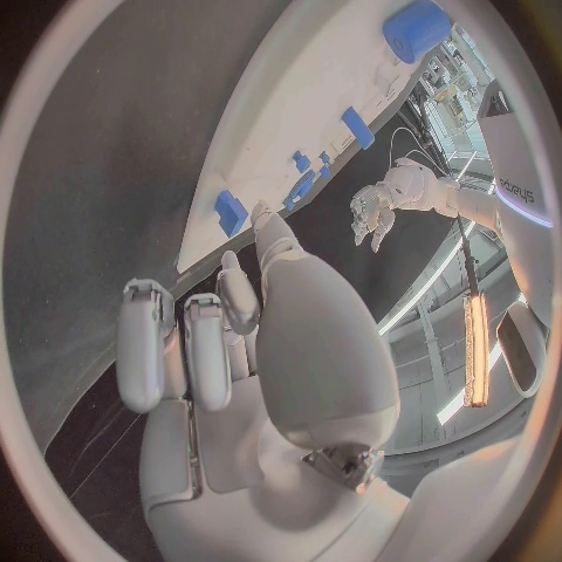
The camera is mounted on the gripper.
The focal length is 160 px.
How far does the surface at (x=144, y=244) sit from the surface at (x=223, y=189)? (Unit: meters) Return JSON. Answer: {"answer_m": 0.07}
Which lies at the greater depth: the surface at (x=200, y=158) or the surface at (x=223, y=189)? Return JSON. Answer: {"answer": "surface at (x=223, y=189)"}
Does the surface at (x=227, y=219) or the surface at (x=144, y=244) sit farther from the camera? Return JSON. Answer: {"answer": "surface at (x=227, y=219)"}
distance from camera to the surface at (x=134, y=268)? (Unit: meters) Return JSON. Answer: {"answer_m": 0.09}
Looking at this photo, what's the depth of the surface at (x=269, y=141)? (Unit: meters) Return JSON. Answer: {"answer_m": 0.09}
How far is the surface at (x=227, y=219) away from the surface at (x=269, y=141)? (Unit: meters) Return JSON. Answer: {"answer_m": 0.06}
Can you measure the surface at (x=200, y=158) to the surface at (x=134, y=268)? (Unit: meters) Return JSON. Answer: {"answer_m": 0.08}
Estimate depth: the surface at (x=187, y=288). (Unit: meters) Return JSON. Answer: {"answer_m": 0.24}
